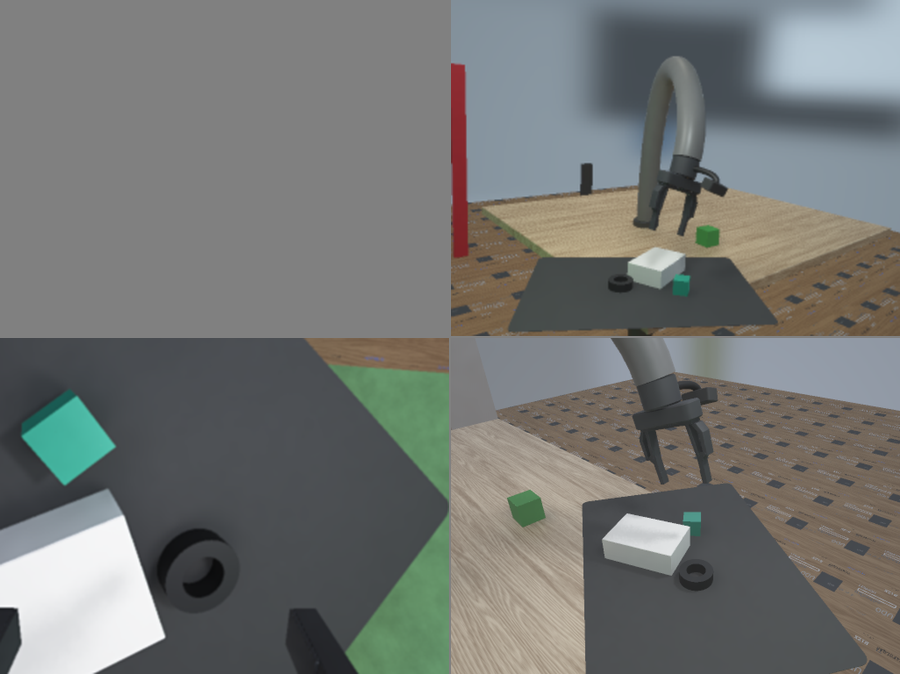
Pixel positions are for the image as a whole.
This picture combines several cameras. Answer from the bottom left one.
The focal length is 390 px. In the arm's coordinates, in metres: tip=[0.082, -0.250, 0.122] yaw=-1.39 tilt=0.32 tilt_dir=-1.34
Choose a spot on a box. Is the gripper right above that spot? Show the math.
Box: at (35, 573)
Where the gripper would land: (92, 490)
Gap right in the image ~ -0.037 m
Gap up in the image ~ -0.026 m
Image right, in the arm's axes = (cos(yaw), sin(yaw)) = (cos(-1.39), sin(-1.39)) = (0.180, -0.984)
Image up, in the arm's axes = (-sin(yaw), cos(yaw)) = (0.984, 0.180)
Move = gap right * image right + gap up * image up = -0.037 * (0.180, -0.984) + (-0.026) * (0.984, 0.180) = (-0.032, 0.032) m
Target = tip + move = (0.082, -0.250) + (-0.032, 0.032) = (0.050, -0.218) m
Length of the move = sqrt((-0.032)**2 + 0.032**2) = 0.045 m
Lined up (within 0.02 m)? 0.045 >= 0.02, so no
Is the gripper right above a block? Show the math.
Block: at (66, 436)
Where the gripper would land: (92, 490)
Gap right in the image ~ -0.017 m
Gap up in the image ~ 0.044 m
Image right, in the arm's axes = (cos(yaw), sin(yaw)) = (cos(-1.39), sin(-1.39)) = (0.180, -0.984)
Image up, in the arm's axes = (-sin(yaw), cos(yaw)) = (0.984, 0.180)
Move = gap right * image right + gap up * image up = -0.017 * (0.180, -0.984) + 0.044 * (0.984, 0.180) = (0.040, 0.025) m
Target = tip + move = (0.082, -0.250) + (0.040, 0.025) = (0.122, -0.225) m
Length of the move = sqrt(0.040**2 + 0.025**2) = 0.047 m
Lined up (within 0.02 m)? 0.047 >= 0.02, so no
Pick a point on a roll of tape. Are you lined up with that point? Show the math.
Roll of tape: at (208, 584)
Where the gripper would land: (92, 490)
Gap right in the image ~ 0.081 m
Gap up in the image ~ -0.079 m
Image right, in the arm's axes = (cos(yaw), sin(yaw)) = (cos(-1.39), sin(-1.39)) = (0.180, -0.984)
Image up, in the arm's axes = (-sin(yaw), cos(yaw)) = (0.984, 0.180)
Move = gap right * image right + gap up * image up = 0.081 * (0.180, -0.984) + (-0.079) * (0.984, 0.180) = (-0.063, -0.094) m
Target = tip + move = (0.082, -0.250) + (-0.063, -0.094) = (0.019, -0.344) m
Length of the move = sqrt((-0.063)**2 + (-0.094)**2) = 0.113 m
Lined up (within 0.02 m)? 0.113 >= 0.02, so no
